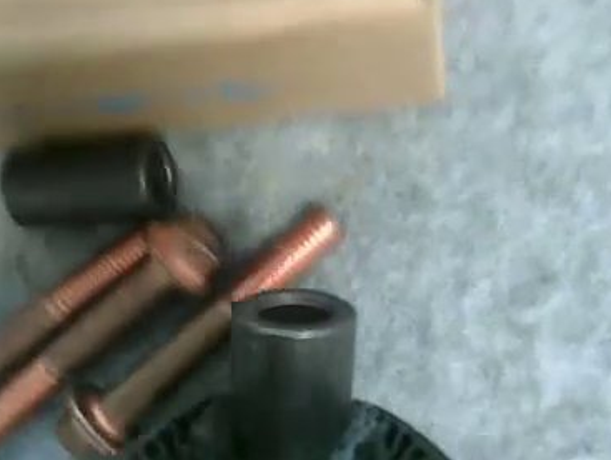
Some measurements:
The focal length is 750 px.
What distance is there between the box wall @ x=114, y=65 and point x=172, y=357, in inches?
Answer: 2.6
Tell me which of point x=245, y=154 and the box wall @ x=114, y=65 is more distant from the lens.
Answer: point x=245, y=154
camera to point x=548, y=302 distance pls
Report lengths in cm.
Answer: 15.2
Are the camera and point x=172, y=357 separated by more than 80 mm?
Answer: yep
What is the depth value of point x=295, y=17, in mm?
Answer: 114
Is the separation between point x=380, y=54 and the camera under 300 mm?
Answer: yep
